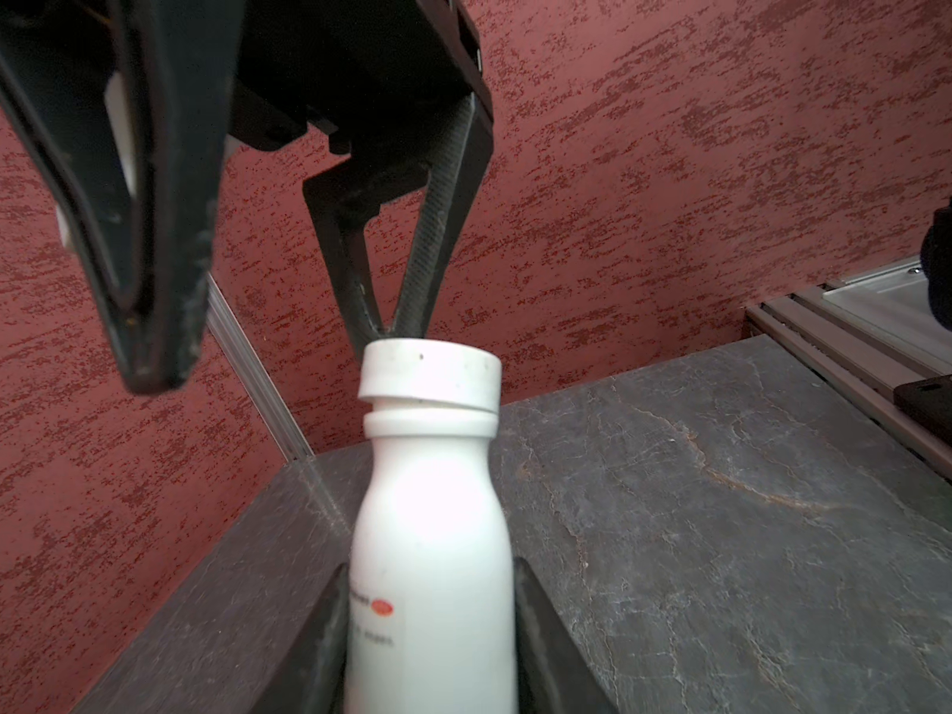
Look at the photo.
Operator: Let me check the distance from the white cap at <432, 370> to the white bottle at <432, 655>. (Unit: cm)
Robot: I get 5 centimetres.
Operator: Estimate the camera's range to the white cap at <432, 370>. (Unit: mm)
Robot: Depth: 79 millimetres.
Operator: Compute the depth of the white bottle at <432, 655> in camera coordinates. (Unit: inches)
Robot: Close to 3 inches.
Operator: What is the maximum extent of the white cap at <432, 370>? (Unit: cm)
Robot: Estimated 3 centimetres.
